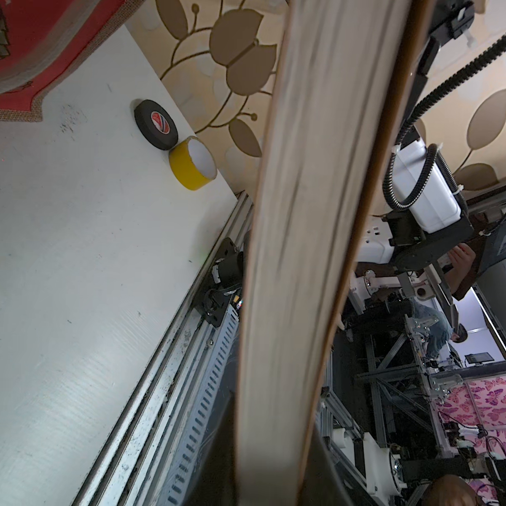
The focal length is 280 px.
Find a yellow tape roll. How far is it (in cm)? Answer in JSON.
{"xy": [191, 160], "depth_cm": 54.0}
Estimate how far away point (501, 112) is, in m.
0.60
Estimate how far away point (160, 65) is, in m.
0.67
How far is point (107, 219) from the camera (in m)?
0.40
